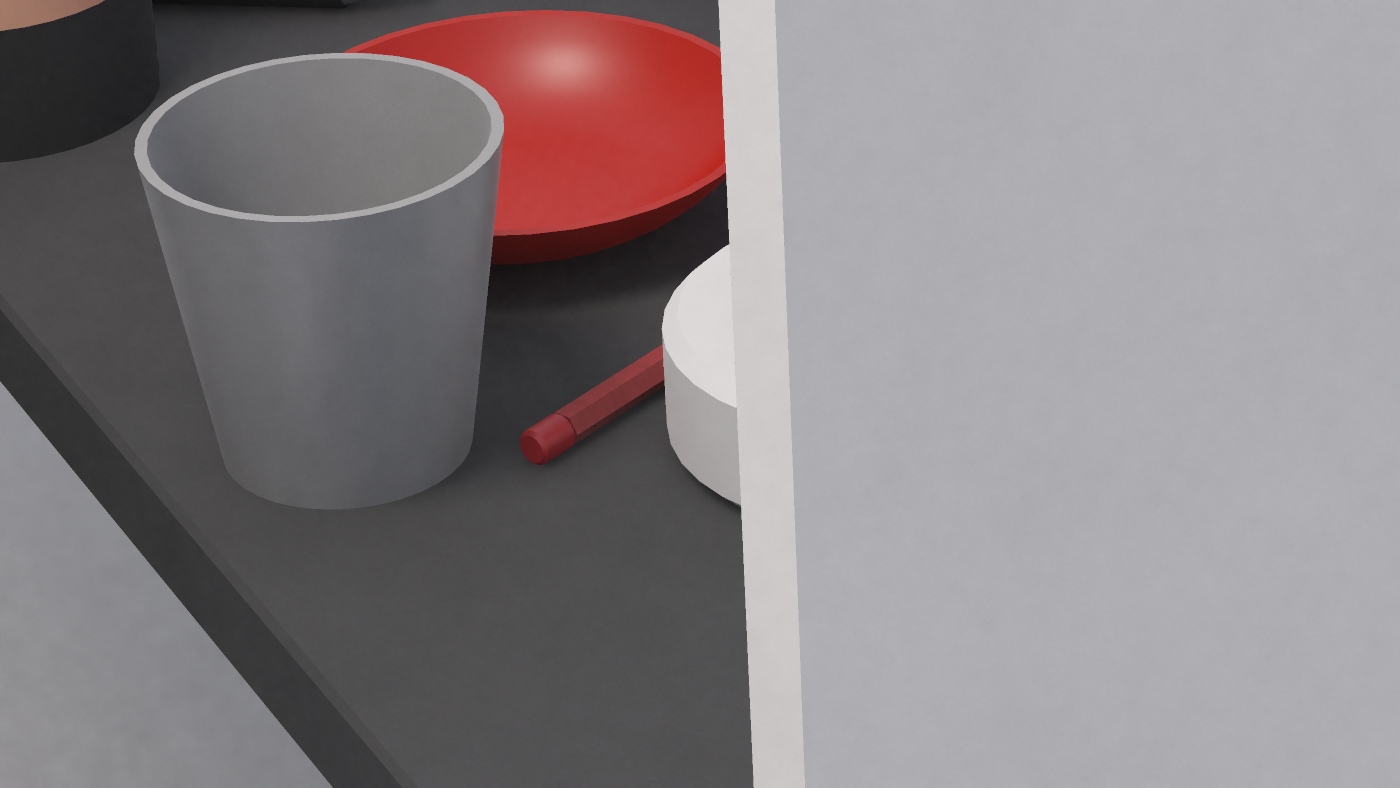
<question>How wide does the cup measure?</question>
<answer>approximately 0.078 meters</answer>
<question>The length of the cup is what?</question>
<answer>approximately 0.113 meters</answer>
